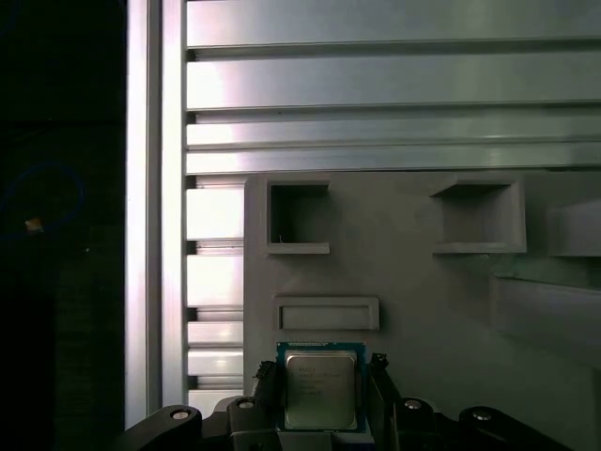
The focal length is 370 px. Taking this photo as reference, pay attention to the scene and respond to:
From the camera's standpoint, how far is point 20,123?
3.686ft

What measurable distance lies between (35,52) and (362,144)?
134.1cm

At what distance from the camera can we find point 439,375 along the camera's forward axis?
211mm

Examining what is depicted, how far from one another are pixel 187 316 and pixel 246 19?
0.616ft

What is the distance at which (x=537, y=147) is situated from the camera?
0.733 ft

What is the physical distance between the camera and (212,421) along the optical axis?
4.55 inches

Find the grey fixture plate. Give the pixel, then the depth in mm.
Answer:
[413,310], 213 mm

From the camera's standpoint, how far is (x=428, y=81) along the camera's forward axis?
0.227m

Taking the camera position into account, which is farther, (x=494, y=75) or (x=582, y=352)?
(x=494, y=75)

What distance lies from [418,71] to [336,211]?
0.332 feet

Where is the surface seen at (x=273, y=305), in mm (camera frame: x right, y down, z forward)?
(-14, 41, 205)

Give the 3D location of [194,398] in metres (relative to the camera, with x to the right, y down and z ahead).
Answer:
(-0.062, 0.100, 0.220)

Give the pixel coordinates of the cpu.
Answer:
(321, 389)

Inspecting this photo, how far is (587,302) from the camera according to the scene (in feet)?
0.467

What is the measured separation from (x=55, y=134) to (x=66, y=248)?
1.139 feet

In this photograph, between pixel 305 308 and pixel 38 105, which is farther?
pixel 38 105

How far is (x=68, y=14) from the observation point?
1137 mm

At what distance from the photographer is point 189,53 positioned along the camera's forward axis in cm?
23.5

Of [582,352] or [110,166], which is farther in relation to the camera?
[110,166]
